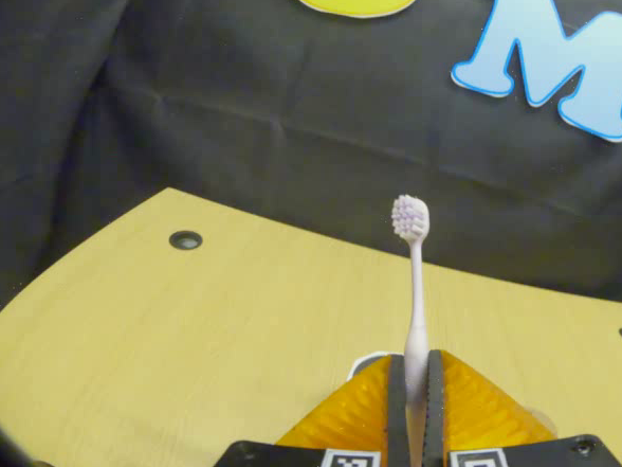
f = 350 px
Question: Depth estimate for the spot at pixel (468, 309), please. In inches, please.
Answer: 22.7 in.

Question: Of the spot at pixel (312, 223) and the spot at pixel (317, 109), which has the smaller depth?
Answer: The spot at pixel (317, 109).

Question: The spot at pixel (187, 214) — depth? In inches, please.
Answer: 29.0 in.

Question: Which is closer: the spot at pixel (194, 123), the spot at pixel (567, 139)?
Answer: The spot at pixel (567, 139).

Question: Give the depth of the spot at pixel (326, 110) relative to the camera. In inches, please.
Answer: 25.8 in.

